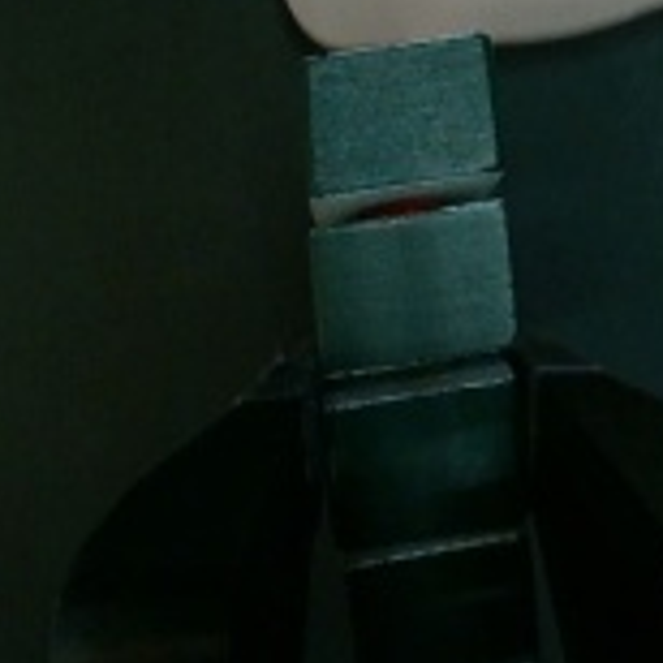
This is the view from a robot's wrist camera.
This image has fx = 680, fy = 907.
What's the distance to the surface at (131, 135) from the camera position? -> Roughly 21.4 cm.
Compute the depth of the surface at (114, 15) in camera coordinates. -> Roughly 21.0 cm.
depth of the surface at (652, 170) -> Roughly 18.9 cm.
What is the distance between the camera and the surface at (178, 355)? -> Roughly 22.2 cm.
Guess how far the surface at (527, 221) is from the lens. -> Roughly 19.7 cm.
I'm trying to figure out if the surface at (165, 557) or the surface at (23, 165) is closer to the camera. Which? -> The surface at (165, 557).
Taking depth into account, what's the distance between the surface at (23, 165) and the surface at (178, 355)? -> Roughly 6.7 cm.
